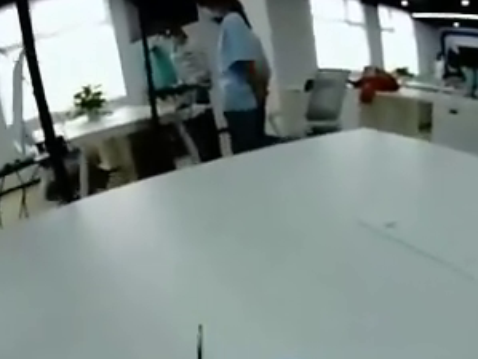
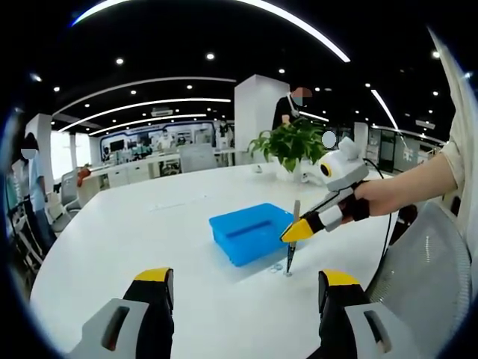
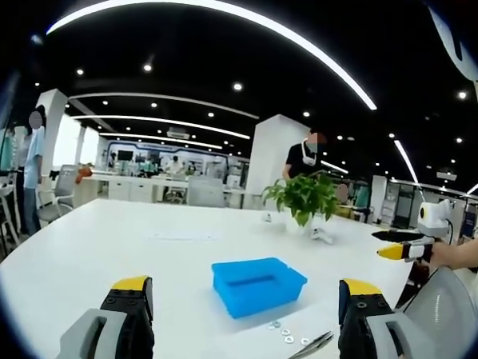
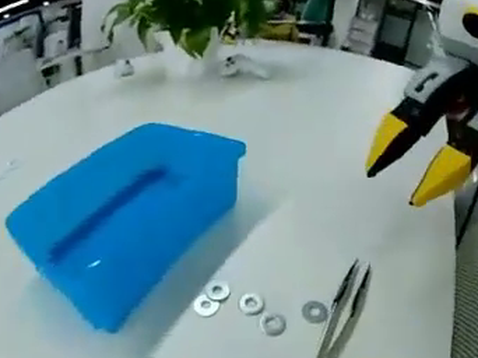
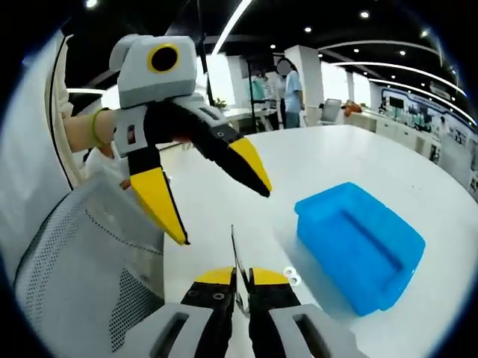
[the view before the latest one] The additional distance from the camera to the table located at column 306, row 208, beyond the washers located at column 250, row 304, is 0.08m.
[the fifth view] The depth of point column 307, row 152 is 0.47m.
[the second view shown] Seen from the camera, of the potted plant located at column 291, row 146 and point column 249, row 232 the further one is the potted plant located at column 291, row 146.
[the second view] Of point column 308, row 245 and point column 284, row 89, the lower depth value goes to point column 308, row 245.
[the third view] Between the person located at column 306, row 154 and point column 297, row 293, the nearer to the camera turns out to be point column 297, row 293.
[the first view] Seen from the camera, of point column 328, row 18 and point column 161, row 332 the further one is point column 328, row 18.
